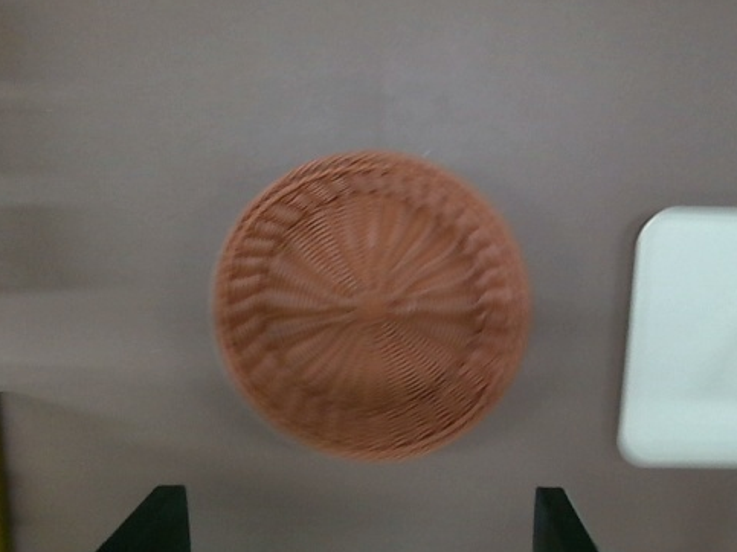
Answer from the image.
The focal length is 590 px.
the surface at (260, 452) to the surface at (621, 313) straight line = 406 mm
depth reading for the surface at (621, 313) = 584 mm
the surface at (260, 452) range from camera = 633 mm
far object the surface at (46, 267) vs the surface at (345, 163) = The surface at (46, 267)
the surface at (467, 356) z-depth = 583 mm
the surface at (64, 292) z-depth = 626 mm
lens-to-surface at (215, 102) distance = 589 mm
